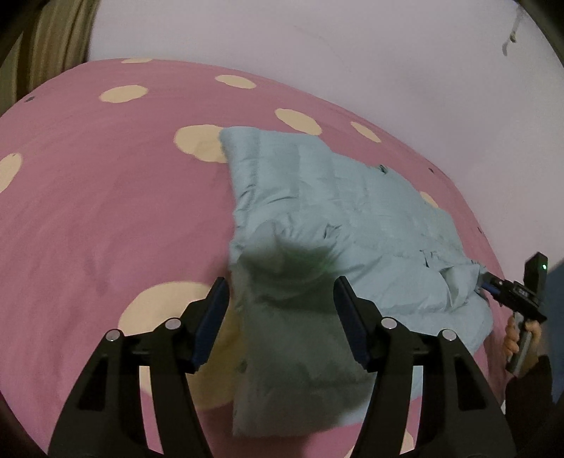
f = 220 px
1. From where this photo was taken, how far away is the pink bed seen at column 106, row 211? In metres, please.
0.155
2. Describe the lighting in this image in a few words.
Soft and fairly even, slightly dim.
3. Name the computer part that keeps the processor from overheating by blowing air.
The cooling fan.
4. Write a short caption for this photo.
A robot gripper reaches over a rumpled grey cloth on a spotted surface.
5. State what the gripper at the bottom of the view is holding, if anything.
The gripper's jaws are open and don't appear to be holding anything.
